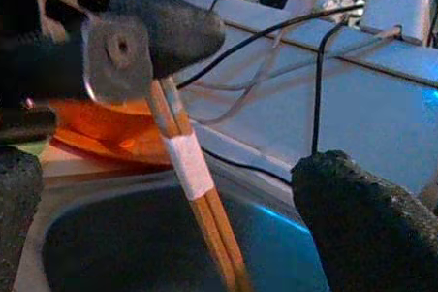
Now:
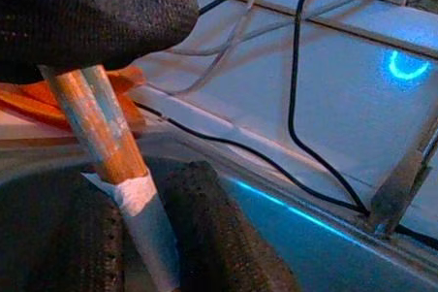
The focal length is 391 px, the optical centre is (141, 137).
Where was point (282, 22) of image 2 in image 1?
[306, 61]
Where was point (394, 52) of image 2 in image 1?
[416, 87]
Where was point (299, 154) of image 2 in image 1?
hidden
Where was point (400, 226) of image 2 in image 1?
hidden
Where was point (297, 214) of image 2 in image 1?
hidden
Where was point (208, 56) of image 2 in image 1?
[237, 91]
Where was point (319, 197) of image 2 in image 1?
hidden
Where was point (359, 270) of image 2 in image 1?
out of view
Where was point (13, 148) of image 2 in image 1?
[67, 183]
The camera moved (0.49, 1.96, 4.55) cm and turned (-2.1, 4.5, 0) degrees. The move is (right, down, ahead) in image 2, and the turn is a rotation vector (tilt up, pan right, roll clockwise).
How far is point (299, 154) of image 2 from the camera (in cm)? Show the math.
Match in image 1: hidden, so can't triangulate
Estimated depth ≈ 49.3 cm
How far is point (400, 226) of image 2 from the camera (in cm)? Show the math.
Match in image 1: hidden, so can't triangulate
Estimated depth ≈ 43.8 cm
